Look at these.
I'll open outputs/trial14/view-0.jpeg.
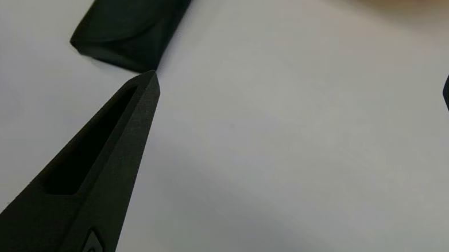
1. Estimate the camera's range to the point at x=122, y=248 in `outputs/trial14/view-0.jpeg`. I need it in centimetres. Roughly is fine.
31 centimeters
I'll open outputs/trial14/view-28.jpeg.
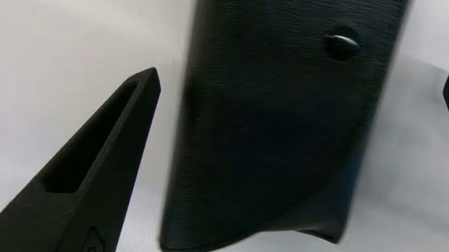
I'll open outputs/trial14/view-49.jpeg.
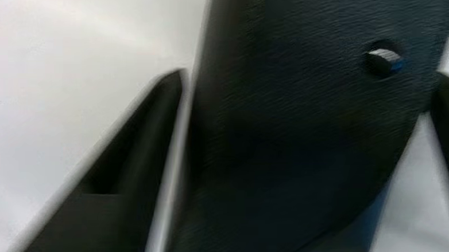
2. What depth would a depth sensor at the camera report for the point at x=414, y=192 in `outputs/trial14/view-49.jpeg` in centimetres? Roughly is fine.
14 centimeters
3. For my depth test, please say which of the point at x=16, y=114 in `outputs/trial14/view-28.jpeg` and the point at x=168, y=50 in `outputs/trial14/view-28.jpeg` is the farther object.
the point at x=16, y=114 in `outputs/trial14/view-28.jpeg`
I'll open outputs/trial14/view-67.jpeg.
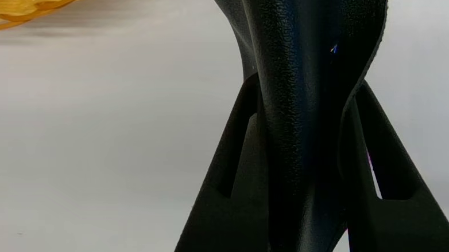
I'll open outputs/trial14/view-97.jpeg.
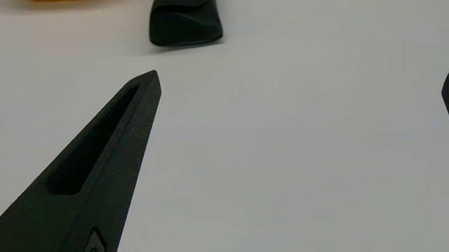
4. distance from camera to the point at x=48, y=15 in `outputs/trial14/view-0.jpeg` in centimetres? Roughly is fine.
37 centimeters
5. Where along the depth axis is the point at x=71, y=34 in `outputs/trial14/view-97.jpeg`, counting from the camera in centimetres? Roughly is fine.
37 centimeters
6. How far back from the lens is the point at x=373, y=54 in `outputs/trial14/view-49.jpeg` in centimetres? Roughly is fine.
9 centimeters
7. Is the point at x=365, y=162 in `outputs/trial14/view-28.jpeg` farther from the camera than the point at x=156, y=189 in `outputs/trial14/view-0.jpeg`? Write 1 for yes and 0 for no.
0
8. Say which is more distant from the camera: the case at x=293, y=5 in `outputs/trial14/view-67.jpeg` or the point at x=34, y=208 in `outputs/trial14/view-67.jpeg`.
the point at x=34, y=208 in `outputs/trial14/view-67.jpeg`
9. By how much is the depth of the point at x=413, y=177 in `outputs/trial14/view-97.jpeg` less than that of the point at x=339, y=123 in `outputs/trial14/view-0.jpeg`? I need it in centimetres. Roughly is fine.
8 centimeters
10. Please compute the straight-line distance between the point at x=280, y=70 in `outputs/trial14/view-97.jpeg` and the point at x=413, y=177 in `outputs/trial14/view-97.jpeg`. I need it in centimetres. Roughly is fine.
14 centimeters
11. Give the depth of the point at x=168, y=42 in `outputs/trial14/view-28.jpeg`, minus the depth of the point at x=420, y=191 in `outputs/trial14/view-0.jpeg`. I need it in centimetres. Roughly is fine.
-9 centimeters
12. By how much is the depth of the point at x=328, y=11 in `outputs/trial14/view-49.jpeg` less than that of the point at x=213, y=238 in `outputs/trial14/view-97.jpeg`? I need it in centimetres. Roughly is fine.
11 centimeters
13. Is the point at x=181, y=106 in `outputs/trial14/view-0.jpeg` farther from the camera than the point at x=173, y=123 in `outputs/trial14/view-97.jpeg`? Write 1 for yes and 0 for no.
1
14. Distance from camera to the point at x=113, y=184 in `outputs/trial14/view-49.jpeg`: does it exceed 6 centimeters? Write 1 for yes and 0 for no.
1
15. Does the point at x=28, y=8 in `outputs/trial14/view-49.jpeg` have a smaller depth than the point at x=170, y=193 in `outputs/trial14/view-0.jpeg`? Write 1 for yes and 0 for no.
1
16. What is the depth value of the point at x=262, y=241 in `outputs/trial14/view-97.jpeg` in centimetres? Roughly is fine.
19 centimeters
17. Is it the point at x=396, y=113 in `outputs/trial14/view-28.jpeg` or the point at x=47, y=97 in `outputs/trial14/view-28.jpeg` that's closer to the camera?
the point at x=396, y=113 in `outputs/trial14/view-28.jpeg`
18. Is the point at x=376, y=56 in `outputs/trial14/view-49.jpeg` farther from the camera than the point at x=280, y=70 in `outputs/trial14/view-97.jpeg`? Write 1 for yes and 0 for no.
0
